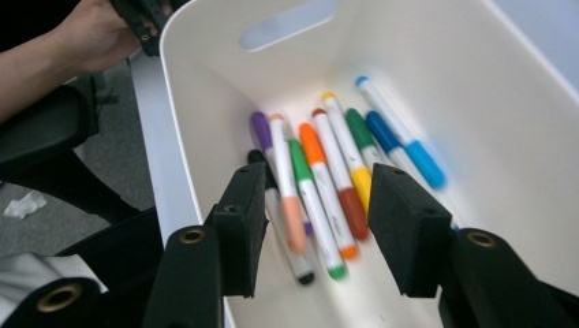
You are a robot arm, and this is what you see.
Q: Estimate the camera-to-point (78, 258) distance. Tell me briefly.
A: 38.5 centimetres, roughly.
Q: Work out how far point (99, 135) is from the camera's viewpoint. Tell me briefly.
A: It's roughly 118.9 centimetres from the lens.
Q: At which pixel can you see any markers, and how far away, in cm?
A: (321, 185), 26.6 centimetres
